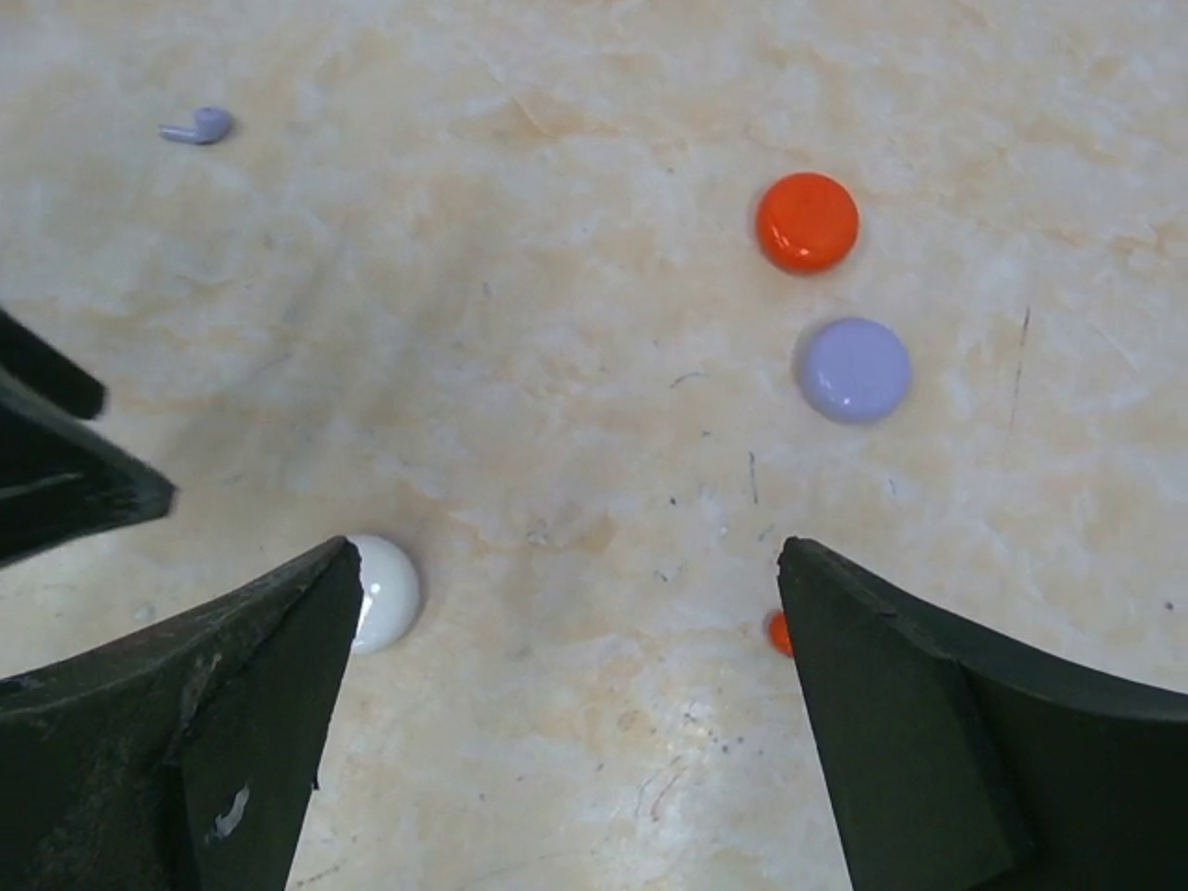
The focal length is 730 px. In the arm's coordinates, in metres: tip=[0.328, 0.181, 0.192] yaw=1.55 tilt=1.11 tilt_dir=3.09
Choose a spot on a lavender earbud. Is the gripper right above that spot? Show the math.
Lavender earbud: at (212, 121)
Spot straight below the gripper: (556, 592)
Error right in the picture ≈ -0.168 m
Error up in the picture ≈ 0.220 m
Picture right, in the arm's axes = (cos(yaw), sin(yaw)) = (cos(1.55), sin(1.55)) = (0.021, 1.000)
Picture up, in the arm's axes = (-sin(yaw), cos(yaw)) = (-1.000, 0.021)
Move = error right · picture right + error up · picture up = -0.168 · (0.021, 1.000) + 0.220 · (-1.000, 0.021) = (-0.224, -0.163) m
Goal = tip + move = (0.328, 0.181) + (-0.224, -0.163) = (0.104, 0.018) m
Length of the move = √((-0.224)² + (-0.163)²) = 0.277 m
Lined up (within 0.02 m)? 0.277 ≥ 0.02, so no
